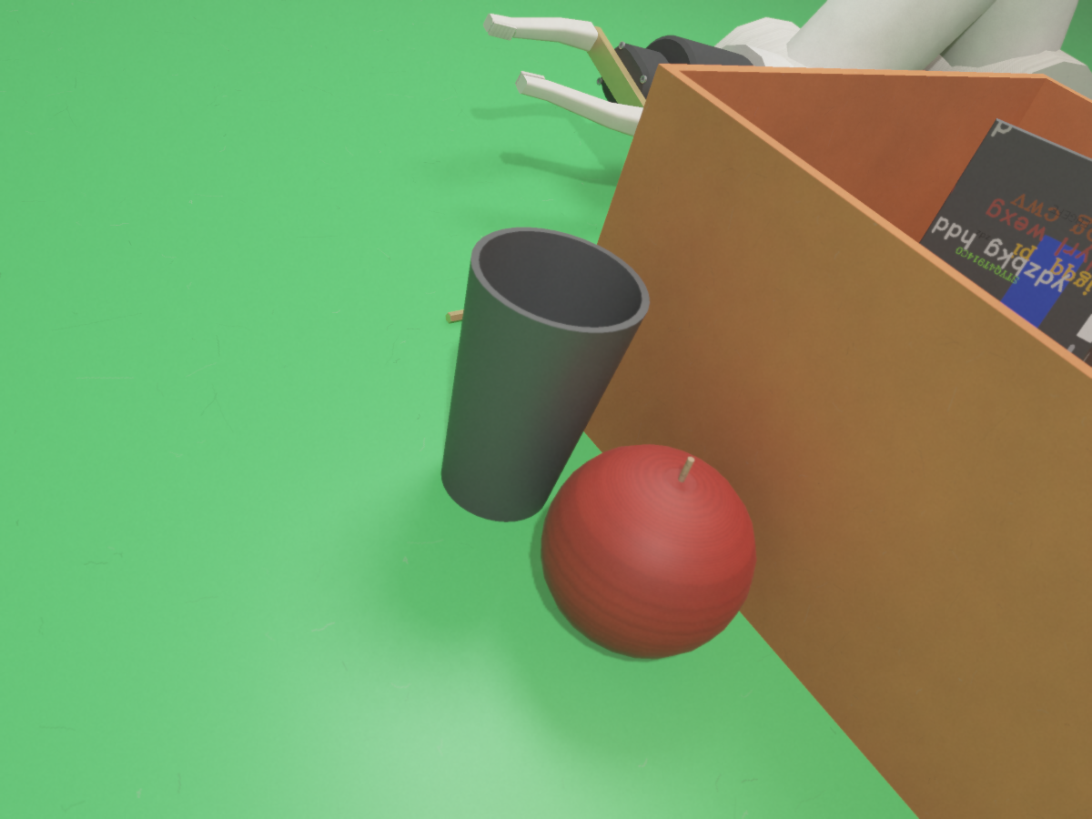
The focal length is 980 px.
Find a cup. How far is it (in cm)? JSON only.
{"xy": [532, 364], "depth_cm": 35.1}
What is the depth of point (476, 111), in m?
0.735
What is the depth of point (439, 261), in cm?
55.8
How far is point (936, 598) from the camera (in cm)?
33.1
